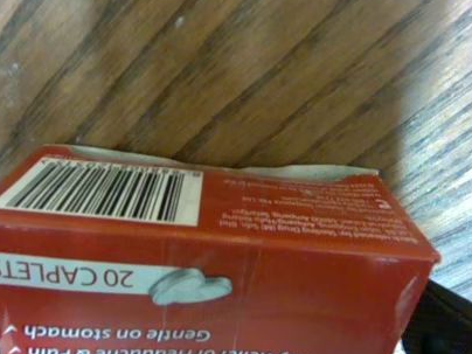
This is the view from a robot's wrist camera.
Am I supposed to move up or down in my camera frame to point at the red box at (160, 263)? up
